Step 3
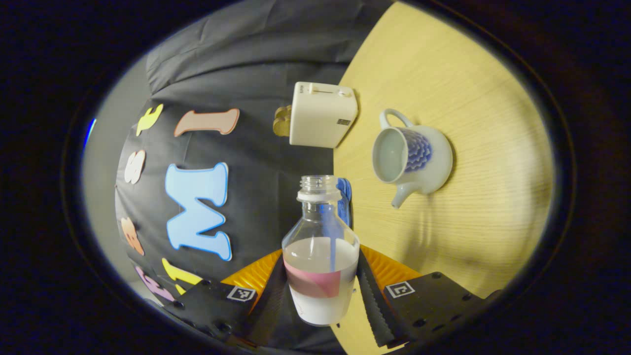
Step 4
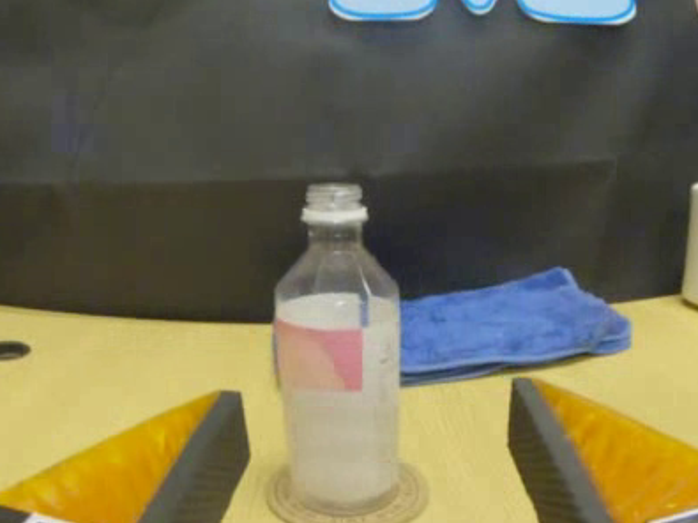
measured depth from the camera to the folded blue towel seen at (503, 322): 571 mm
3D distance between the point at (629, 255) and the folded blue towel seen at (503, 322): 235 mm
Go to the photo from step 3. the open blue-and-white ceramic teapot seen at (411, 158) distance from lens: 104 mm
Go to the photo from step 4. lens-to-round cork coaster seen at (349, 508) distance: 313 mm
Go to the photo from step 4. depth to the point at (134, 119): 579 mm
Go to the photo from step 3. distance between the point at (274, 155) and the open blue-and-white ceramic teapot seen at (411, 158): 500 mm
